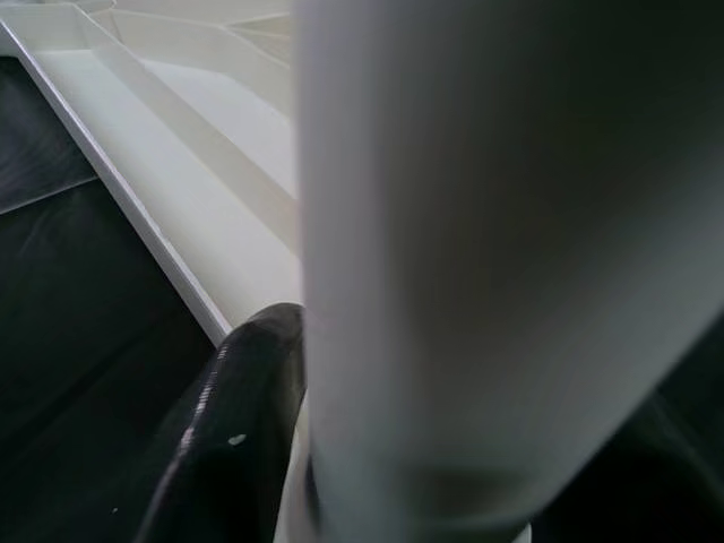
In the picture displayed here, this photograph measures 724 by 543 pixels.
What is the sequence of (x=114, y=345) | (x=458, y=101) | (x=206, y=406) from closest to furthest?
(x=206, y=406)
(x=458, y=101)
(x=114, y=345)

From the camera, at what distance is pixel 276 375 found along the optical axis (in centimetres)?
6.7

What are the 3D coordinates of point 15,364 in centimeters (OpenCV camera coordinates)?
(-10.2, 2.9, 13.4)

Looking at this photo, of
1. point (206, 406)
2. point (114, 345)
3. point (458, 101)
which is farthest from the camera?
point (114, 345)

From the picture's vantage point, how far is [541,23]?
0.232 feet

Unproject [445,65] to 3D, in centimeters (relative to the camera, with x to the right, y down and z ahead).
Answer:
(1.4, -3.3, 7.5)

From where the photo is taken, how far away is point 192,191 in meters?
0.177

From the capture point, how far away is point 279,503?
2.66 inches

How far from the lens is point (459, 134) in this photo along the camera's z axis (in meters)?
0.090

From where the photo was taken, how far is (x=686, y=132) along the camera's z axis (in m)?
0.102

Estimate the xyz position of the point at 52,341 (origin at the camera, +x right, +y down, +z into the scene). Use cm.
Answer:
(-9.5, 2.3, 14.0)

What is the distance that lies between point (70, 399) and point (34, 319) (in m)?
0.036

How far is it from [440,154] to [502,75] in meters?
0.028

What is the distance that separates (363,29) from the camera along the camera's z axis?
0.301 feet

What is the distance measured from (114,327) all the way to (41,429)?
3.3 cm

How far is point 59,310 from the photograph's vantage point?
147mm

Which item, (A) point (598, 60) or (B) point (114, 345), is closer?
(A) point (598, 60)

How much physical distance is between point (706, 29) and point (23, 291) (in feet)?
0.639

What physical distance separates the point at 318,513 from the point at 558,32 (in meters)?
0.083

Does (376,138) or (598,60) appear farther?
(376,138)

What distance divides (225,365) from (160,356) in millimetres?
84

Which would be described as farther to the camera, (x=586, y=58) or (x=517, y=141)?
(x=517, y=141)

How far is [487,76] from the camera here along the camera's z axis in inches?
2.81
